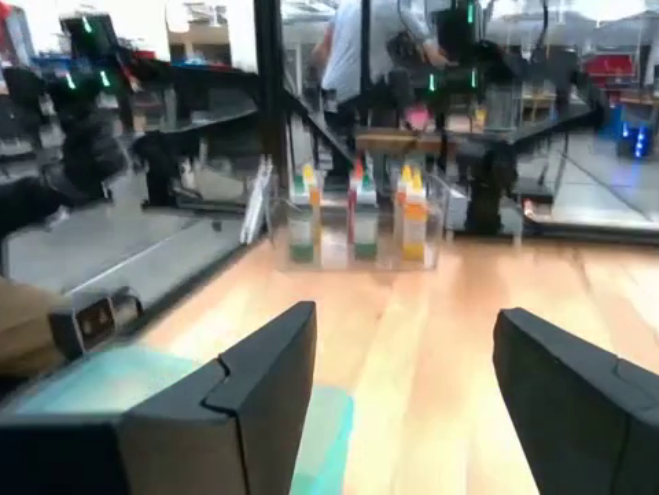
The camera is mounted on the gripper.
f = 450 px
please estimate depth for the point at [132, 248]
120.5 in

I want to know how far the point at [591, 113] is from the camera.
28.2 in

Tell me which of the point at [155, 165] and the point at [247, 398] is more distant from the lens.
The point at [155, 165]

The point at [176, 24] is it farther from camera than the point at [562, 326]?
Yes

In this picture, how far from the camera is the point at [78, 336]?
16.1 in

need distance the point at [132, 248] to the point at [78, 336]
112.7 in

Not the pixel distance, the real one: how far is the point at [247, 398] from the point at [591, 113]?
32.8 in

